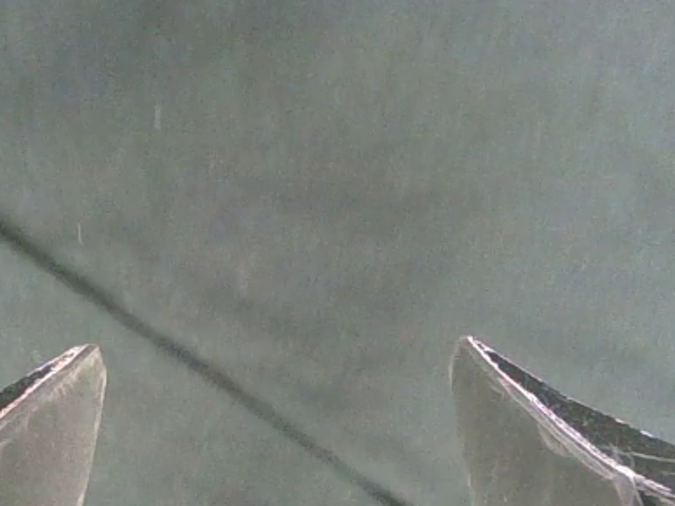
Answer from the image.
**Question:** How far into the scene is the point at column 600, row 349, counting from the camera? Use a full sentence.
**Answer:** The point at column 600, row 349 has a depth from the camera of 31.2 cm.

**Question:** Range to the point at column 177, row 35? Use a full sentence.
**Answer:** The camera is separated from the point at column 177, row 35 by 21.1 cm.

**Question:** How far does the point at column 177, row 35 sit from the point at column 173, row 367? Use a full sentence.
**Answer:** A string stretched from the point at column 173, row 367 to the point at column 177, row 35 would measure 11.6 cm.

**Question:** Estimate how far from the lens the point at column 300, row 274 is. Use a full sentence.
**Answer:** The point at column 300, row 274 lies at roughly 25.2 cm from the camera.

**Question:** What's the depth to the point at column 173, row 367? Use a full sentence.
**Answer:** The point at column 173, row 367 sits 24.7 cm from the camera.

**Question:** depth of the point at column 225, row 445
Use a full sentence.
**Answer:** In camera coordinates, the point at column 225, row 445 has a depth of 26.5 cm.

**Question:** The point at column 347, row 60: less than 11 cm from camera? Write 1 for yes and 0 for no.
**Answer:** 0

